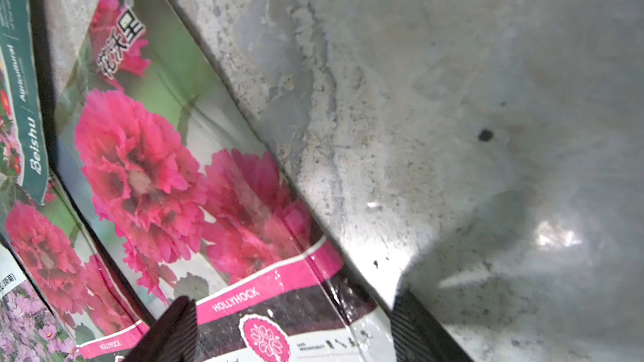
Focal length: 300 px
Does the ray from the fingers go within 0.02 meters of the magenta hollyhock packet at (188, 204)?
no
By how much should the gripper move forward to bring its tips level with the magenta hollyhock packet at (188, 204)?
Approximately 3.1 centimeters.
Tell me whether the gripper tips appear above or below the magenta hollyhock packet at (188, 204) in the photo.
Below.
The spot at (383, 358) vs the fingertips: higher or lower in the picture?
Lower.
